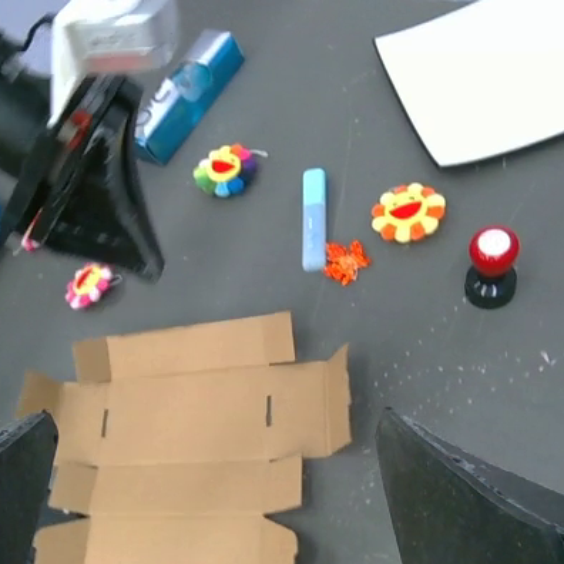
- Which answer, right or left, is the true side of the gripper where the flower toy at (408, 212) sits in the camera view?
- Right
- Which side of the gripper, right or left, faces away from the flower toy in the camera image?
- Left
